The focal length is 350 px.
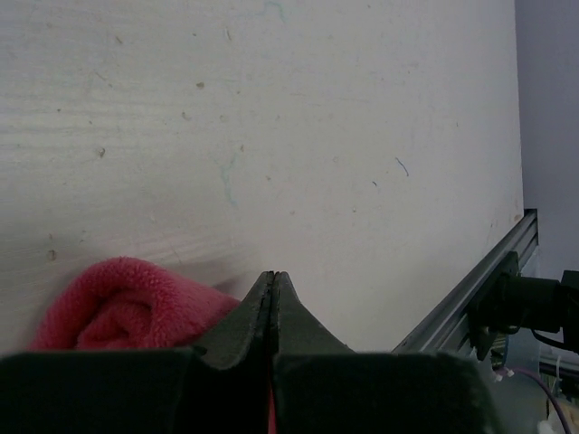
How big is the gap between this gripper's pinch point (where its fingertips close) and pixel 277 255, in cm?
3.0

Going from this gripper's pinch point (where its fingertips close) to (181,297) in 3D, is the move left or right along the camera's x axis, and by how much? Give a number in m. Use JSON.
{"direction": "left", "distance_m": 0.025}

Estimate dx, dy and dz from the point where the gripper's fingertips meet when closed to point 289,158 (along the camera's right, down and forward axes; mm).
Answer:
(5, -56, 35)

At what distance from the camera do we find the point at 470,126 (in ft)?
1.293

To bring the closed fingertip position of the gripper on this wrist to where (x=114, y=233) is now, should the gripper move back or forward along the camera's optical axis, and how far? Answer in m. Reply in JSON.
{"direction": "back", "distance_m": 0.028}

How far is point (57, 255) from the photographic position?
108mm

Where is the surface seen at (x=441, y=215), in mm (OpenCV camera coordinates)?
(138, -4, 333)

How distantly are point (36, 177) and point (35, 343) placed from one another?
0.161 feet

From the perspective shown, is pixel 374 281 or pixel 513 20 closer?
pixel 374 281

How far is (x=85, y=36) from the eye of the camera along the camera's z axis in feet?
0.372

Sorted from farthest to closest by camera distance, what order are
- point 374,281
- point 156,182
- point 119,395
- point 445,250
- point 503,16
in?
point 503,16, point 445,250, point 374,281, point 156,182, point 119,395

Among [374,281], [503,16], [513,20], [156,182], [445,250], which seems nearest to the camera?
[156,182]

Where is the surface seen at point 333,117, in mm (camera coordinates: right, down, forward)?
(23, -61, 210)

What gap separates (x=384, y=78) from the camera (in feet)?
0.831

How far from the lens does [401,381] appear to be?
32 millimetres

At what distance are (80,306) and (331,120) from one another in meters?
0.159

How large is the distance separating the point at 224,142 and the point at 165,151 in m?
0.028

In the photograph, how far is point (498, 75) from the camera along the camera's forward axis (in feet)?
1.575

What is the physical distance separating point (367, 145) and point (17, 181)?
192 mm

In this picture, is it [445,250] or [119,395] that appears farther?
[445,250]

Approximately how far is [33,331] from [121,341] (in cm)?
2.6

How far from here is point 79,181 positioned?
11.2 cm

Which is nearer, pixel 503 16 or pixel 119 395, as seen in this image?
pixel 119 395

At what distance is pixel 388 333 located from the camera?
10.23 inches

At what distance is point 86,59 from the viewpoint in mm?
114

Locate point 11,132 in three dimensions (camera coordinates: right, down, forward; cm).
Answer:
(-8.1, -2.5, 10.0)

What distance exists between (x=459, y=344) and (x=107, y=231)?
355mm
